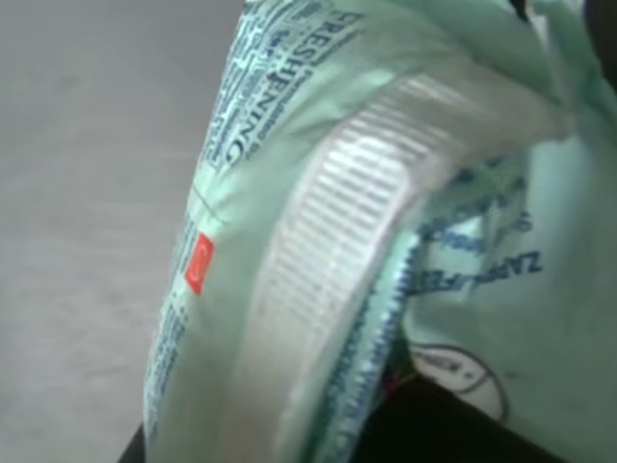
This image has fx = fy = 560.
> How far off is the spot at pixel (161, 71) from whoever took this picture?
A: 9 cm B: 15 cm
A
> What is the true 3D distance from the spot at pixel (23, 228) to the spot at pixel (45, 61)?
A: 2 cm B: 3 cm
B
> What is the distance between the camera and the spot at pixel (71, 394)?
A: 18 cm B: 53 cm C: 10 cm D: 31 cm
C
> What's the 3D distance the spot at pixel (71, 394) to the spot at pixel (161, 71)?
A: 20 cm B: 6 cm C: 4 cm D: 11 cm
B
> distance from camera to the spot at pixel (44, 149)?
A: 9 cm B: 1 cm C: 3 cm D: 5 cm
A
